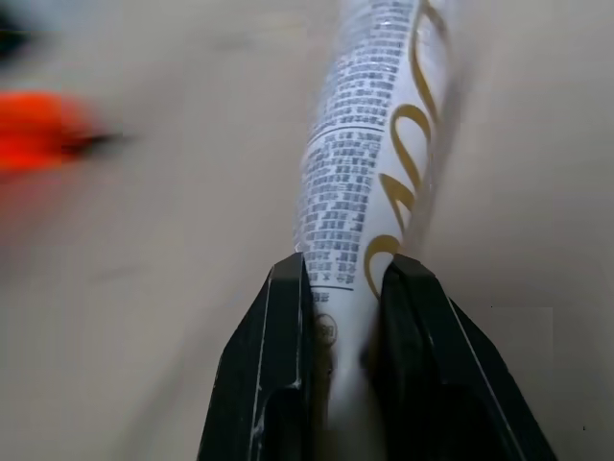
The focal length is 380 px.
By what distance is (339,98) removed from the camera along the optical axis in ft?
0.30

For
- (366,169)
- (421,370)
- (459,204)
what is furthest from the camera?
(459,204)

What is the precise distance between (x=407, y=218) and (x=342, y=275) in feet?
0.07

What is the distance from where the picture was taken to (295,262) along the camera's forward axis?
0.262 feet

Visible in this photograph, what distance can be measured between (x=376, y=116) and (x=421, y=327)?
0.160ft

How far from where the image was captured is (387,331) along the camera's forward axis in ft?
0.22

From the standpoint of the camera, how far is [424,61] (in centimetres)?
9.5

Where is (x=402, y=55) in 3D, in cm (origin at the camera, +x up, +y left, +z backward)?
(4.4, -2.5, -9.4)

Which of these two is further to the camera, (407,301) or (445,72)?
(445,72)

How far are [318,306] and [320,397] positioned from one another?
1.6 cm

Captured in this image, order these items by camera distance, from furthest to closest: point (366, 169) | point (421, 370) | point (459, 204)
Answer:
point (459, 204)
point (366, 169)
point (421, 370)

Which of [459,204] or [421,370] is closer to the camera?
[421,370]

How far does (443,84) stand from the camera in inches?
3.93

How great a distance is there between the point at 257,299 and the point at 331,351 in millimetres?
17

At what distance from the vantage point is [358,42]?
0.319 ft

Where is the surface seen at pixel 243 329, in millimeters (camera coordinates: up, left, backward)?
(-17, 10, -65)

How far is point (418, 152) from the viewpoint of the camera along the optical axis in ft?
0.29

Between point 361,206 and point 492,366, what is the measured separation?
37 millimetres

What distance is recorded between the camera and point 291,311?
66mm

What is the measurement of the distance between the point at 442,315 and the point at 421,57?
0.07m

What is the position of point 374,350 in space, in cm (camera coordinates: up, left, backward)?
(-2.2, -1.4, -7.1)

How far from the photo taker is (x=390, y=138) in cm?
8.5
